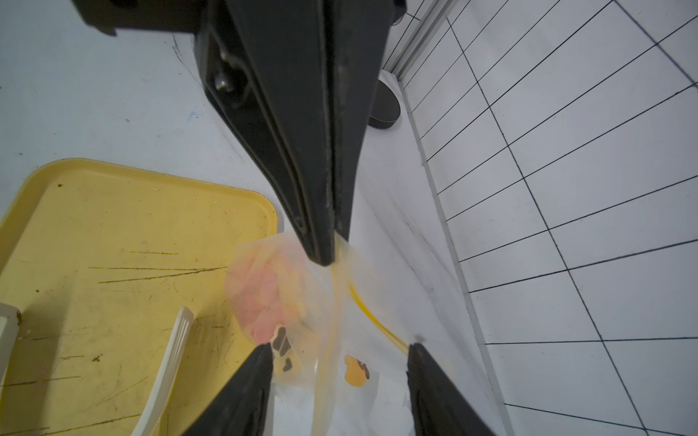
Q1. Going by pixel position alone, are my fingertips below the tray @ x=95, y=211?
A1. Yep.

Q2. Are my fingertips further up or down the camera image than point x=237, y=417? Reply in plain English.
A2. The fingertips are further up in the camera image.

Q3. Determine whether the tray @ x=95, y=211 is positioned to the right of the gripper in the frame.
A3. nope

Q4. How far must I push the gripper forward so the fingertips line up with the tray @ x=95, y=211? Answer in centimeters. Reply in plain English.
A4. Only counting the approach direction, the tray @ x=95, y=211 is forward of the fingertip plane by 14.8 cm.

